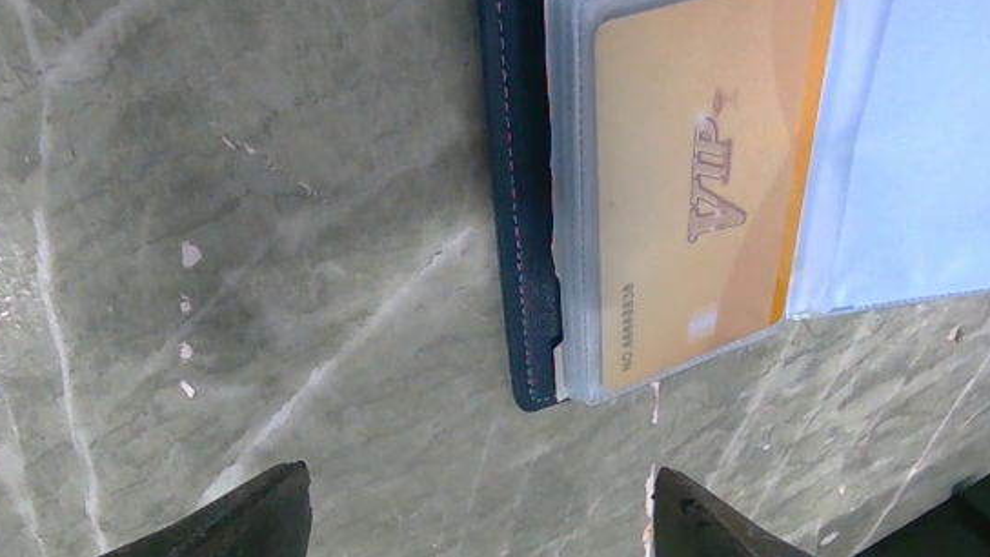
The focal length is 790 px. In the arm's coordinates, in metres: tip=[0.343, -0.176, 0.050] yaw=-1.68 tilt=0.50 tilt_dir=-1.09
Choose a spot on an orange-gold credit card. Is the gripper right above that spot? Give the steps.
Orange-gold credit card: pixel (708, 64)
Where the gripper would land: (412, 373)
Offset right in the picture ≈ 0.057 m
Offset up in the picture ≈ 0.066 m
Picture right, in the arm's axes = (cos(yaw), sin(yaw)) = (cos(-1.68), sin(-1.68)) = (-0.109, -0.994)
Picture up, in the arm's axes = (-sin(yaw), cos(yaw)) = (0.994, -0.109)
Move = offset right × picture right + offset up × picture up = 0.057 × (-0.109, -0.994) + 0.066 × (0.994, -0.109) = (0.059, -0.064) m
Target = tip + move = (0.343, -0.176) + (0.059, -0.064) = (0.402, -0.240) m
Distance to move = √(0.059² + (-0.064)²) = 0.087 m
Lined up (within 0.02 m)? 0.087 ≥ 0.02, so no
